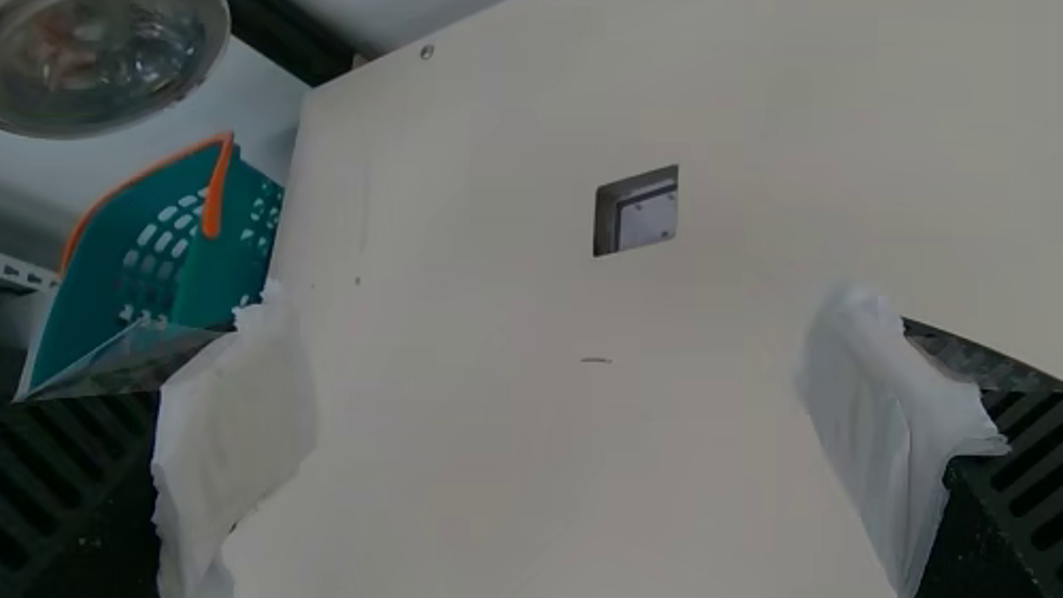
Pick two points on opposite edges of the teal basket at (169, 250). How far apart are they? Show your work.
Actual span ≈ 26.5 cm
Opposite edges: (49, 314), (281, 198)
Span in pixels = √((281 - 49)² + (314 - 198)²) = 259 px
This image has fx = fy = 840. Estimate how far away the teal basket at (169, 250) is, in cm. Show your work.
Distance from the camera = focal length · actual span / span in pixels = 840 · 26.5 / 259 = 85.9 cm
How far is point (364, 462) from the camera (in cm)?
60.8
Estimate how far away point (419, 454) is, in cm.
57.9
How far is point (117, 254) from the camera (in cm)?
87.7
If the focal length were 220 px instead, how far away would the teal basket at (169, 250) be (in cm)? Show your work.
Distance from the camera = focal length · actual span / span in pixels = 220 · 26.5 / 259 = 22.5 cm
